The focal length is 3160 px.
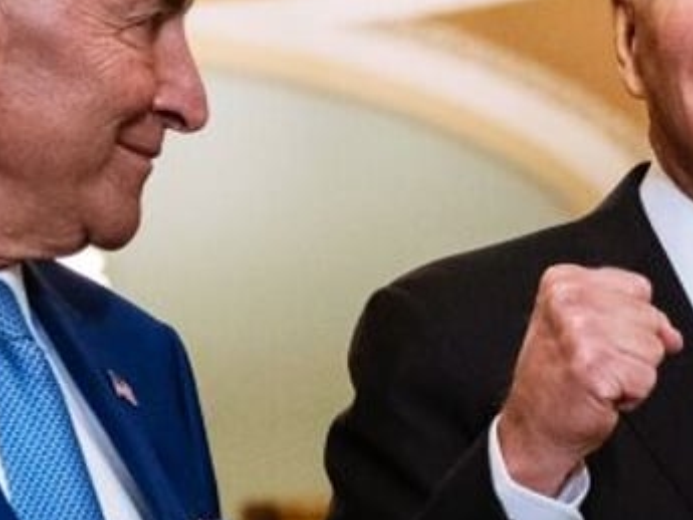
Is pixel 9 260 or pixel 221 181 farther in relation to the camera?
pixel 221 181

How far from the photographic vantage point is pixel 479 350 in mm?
2564

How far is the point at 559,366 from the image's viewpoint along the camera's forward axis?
7.40 feet

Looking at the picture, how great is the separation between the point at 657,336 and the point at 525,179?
36.7 ft

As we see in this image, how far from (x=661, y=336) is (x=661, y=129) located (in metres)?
0.46

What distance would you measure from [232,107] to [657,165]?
35.6ft

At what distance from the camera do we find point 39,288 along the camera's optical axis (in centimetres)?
262

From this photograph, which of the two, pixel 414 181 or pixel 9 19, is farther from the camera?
pixel 414 181

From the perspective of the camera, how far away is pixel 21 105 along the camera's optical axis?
2.45 m

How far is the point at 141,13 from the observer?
249 centimetres

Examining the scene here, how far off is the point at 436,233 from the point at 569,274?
441 inches

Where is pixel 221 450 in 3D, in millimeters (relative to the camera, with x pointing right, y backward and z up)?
(-529, -13415, -811)

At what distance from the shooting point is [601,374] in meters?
2.23

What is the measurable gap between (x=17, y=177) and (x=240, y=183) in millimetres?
11095

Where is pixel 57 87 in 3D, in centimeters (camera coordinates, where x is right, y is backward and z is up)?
(-23, -246, 13)

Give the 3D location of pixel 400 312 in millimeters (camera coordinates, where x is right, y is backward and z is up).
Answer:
(45, -2604, -43)

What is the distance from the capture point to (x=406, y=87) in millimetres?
13314

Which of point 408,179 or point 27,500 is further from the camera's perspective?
point 408,179

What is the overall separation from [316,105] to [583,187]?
1198 mm

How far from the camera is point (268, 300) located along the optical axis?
13.5 metres

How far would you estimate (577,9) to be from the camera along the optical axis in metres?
12.9
